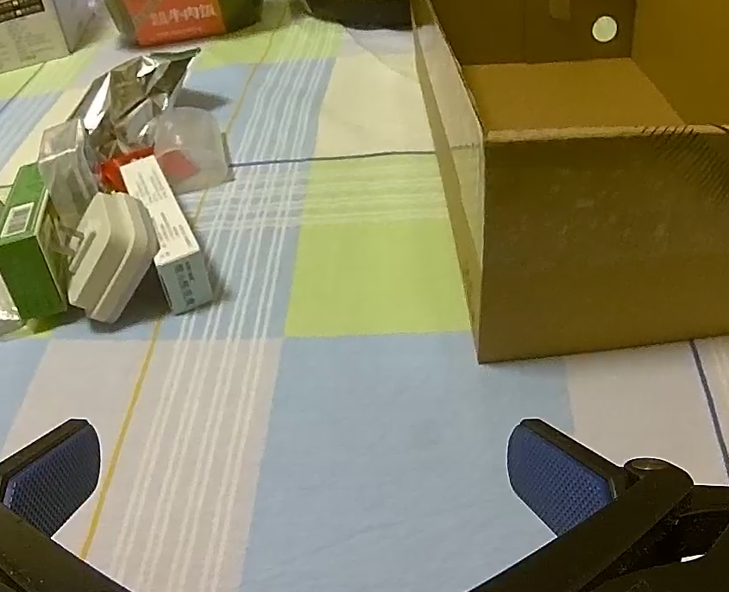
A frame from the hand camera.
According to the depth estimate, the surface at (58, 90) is 0.612 m from the camera.
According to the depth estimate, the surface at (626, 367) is 0.310 m from the camera.
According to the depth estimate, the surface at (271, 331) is 0.350 m from the camera.
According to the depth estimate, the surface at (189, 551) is 0.260 m from the camera.
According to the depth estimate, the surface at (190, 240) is 0.352 m from the camera.
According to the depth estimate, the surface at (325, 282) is 0.375 m from the camera.
